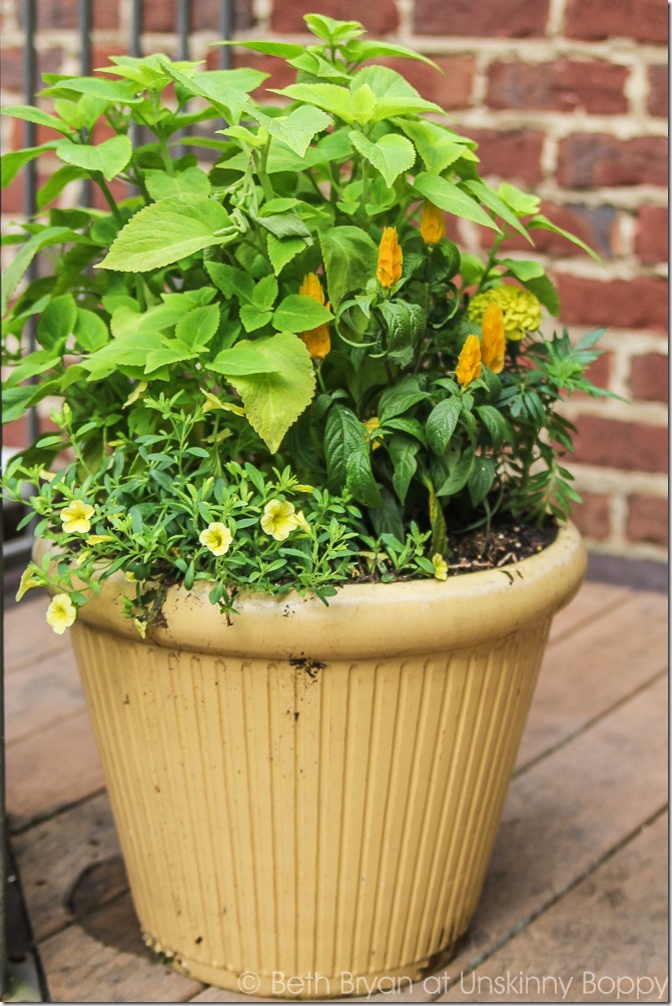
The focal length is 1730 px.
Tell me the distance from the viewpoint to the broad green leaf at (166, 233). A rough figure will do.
122 centimetres

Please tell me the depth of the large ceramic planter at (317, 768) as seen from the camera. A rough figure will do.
125 centimetres

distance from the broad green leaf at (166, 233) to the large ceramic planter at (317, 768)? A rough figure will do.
40 centimetres

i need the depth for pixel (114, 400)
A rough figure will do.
136 centimetres

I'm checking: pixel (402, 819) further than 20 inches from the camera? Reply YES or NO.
YES

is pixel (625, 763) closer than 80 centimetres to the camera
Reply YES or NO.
NO

